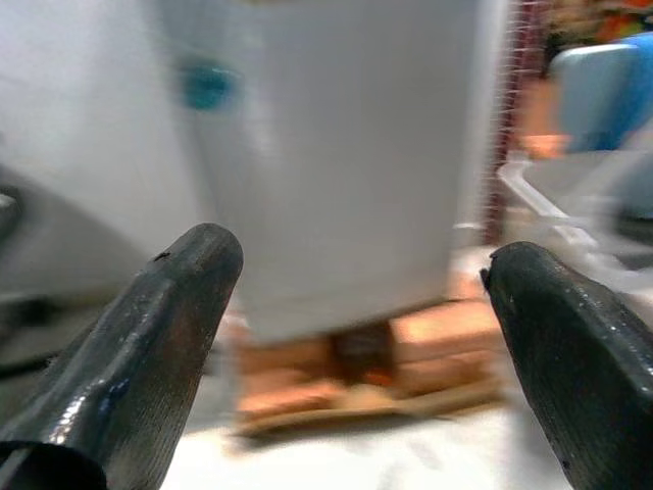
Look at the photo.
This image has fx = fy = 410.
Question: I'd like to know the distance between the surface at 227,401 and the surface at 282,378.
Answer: About 158 mm apart.

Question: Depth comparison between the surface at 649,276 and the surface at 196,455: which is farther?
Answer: It's the surface at 196,455.

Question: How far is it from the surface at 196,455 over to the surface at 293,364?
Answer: Just about 263 mm.

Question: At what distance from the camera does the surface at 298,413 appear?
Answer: I'd estimate 836 mm.

